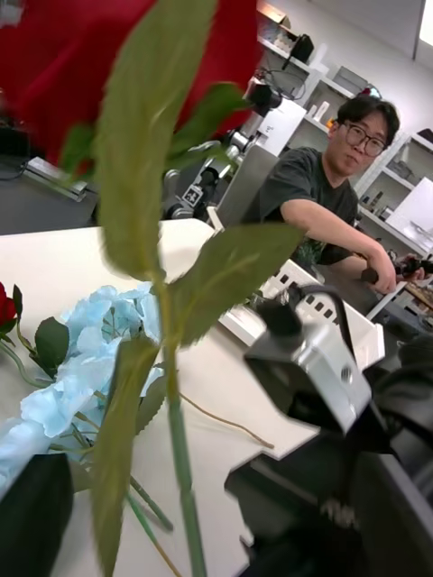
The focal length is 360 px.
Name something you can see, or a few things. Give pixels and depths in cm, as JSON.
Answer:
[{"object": "wall", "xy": [361, 32], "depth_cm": 465.6}]

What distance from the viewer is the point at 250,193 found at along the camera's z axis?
1456 millimetres

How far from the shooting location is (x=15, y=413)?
0.328 m

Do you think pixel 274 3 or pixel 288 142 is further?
pixel 274 3

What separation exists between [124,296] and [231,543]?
0.919 feet

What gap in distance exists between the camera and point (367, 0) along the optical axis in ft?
14.838

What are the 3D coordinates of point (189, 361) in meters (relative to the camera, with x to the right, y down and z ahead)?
(-0.036, 0.108, 0.521)

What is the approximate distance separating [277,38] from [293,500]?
20.503ft

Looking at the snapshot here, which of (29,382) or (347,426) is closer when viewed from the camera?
(347,426)

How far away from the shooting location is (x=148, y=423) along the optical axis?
1.205 ft

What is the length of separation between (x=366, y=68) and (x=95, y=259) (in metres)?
5.530

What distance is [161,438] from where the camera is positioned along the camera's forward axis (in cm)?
39.1

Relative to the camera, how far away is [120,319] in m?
0.416

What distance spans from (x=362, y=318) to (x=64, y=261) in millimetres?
611

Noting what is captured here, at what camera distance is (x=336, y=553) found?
0.138 m

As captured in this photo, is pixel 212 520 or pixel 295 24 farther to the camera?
pixel 295 24

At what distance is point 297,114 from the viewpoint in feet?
8.938

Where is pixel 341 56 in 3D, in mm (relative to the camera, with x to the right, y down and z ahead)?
(1747, -3204, 4813)
